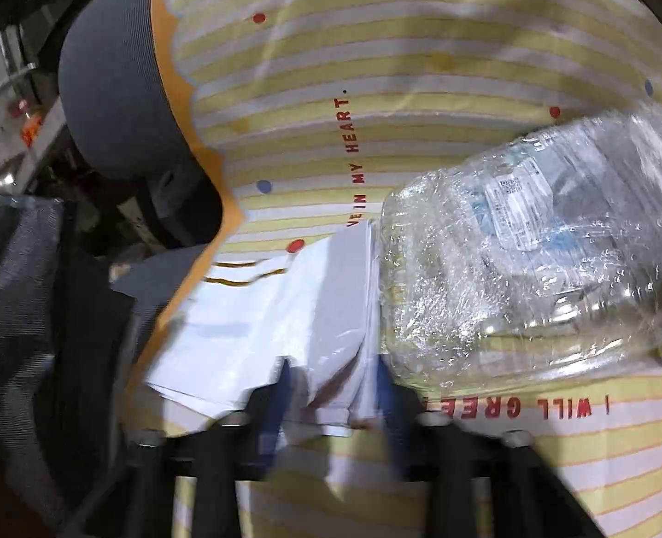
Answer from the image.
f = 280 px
depth to point (129,272)	261mm.
depth at point (509,282)	94mm.
point (512,107) depth estimate	138mm.
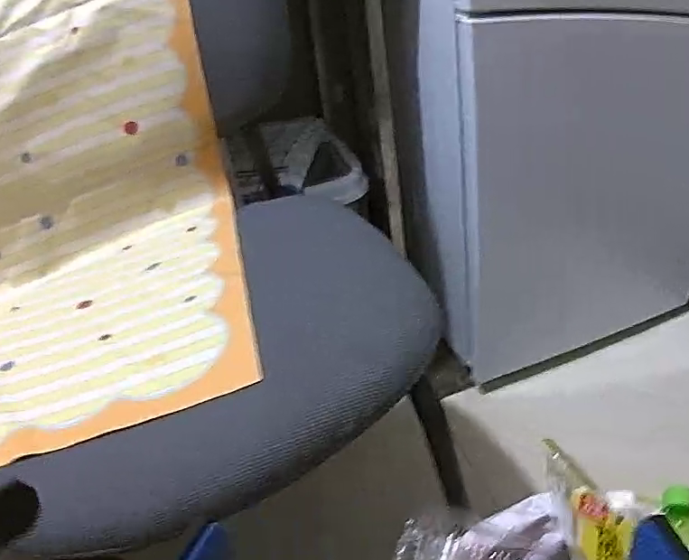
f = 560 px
depth to point (472,68)	605mm.
depth at point (540,426)	828mm.
point (673,173) depth estimate	776mm.
